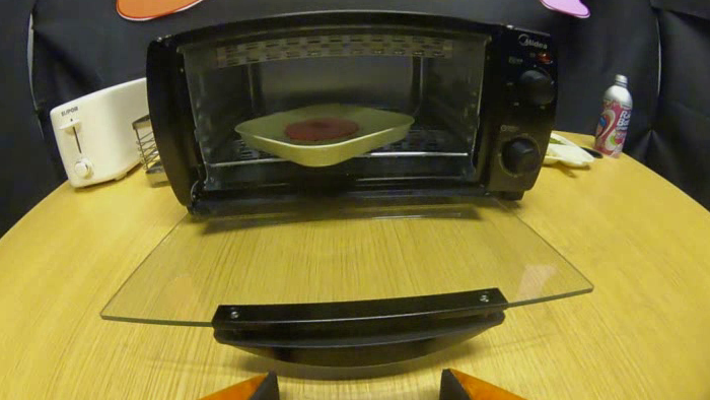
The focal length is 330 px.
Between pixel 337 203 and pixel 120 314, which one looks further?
pixel 337 203

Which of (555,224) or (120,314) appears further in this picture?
(555,224)

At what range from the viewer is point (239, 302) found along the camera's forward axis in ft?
0.61

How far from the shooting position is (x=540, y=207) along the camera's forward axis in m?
0.28

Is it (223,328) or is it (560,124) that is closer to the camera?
(223,328)

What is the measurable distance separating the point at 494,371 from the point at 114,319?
24.5cm

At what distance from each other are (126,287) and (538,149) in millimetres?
352

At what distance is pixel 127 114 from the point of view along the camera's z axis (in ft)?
1.24

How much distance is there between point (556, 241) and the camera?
0.23 meters

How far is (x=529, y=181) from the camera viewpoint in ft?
0.84

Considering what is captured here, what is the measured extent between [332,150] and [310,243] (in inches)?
3.15

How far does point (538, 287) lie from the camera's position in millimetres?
184

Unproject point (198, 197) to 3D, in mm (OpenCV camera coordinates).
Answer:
(-133, -6, 253)

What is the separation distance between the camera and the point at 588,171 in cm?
37.5

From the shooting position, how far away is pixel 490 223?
0.840 feet

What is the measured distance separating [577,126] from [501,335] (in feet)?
2.54

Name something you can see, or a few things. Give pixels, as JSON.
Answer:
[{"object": "black electric oven", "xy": [351, 111]}, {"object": "round wooden table", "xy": [655, 329]}]

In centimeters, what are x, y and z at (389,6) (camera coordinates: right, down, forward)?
(6.2, -44.6, 54.0)
